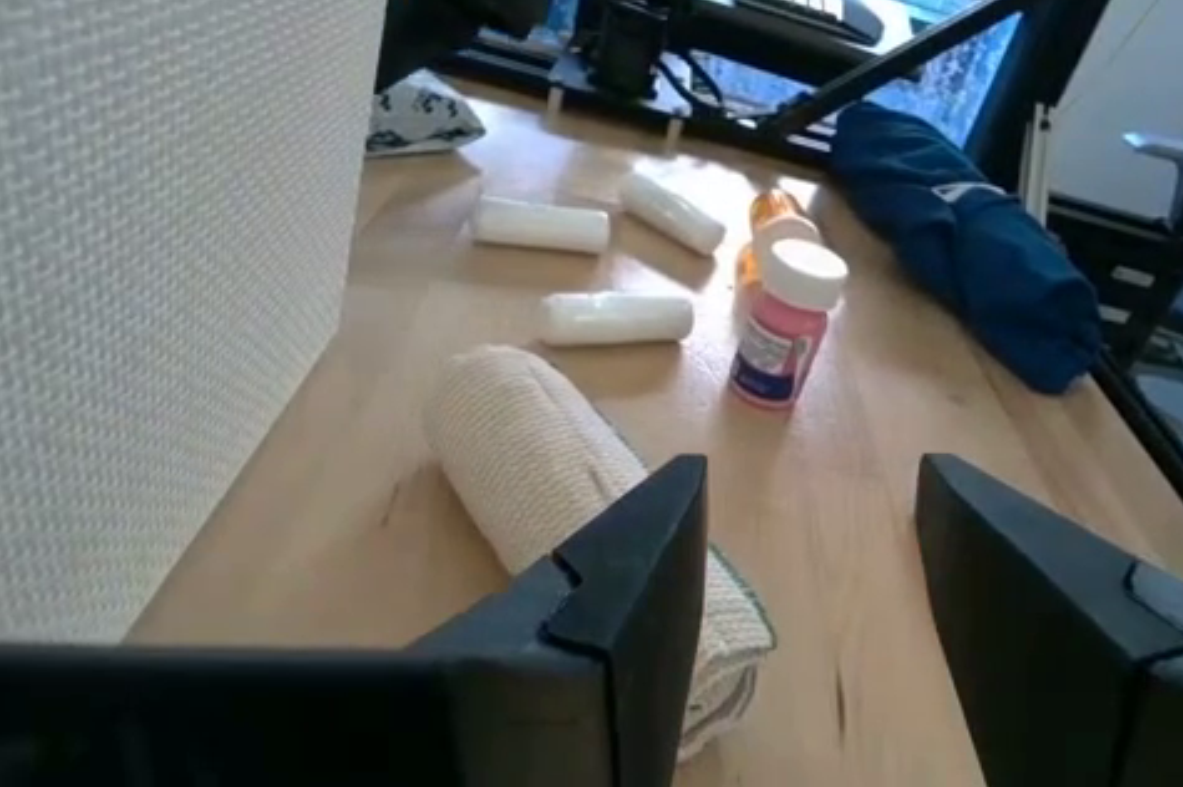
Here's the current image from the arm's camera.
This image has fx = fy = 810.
width across the white cap near <803, 270> (cm) = 4
